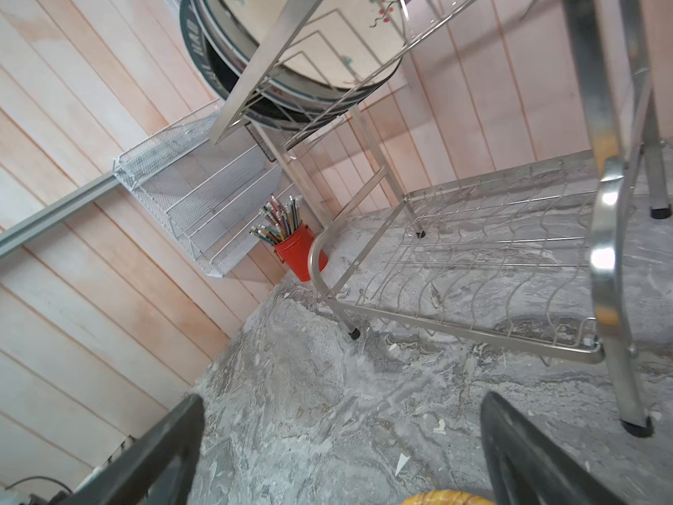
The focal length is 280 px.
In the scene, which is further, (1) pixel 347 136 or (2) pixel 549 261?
(1) pixel 347 136

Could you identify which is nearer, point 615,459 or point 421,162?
point 615,459

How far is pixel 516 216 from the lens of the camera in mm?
431

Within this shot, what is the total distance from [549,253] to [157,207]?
75.6 centimetres

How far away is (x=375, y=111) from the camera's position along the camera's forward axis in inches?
25.26

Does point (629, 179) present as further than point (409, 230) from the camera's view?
No

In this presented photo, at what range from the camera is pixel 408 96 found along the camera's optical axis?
577mm

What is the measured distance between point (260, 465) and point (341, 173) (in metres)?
0.67

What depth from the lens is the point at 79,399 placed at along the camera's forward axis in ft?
1.98

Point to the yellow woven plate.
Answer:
(446,498)

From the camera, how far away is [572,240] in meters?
0.34

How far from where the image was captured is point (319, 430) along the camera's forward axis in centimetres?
35.4

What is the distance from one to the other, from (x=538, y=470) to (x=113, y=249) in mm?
801

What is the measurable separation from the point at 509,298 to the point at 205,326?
0.71 meters

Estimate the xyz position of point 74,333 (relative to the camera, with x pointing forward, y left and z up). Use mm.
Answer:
(602, 548, -159)

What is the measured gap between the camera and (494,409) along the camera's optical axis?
88mm

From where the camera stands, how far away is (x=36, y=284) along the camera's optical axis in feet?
1.87

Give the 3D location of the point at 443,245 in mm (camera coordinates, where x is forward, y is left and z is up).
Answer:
(484, -185, 11)
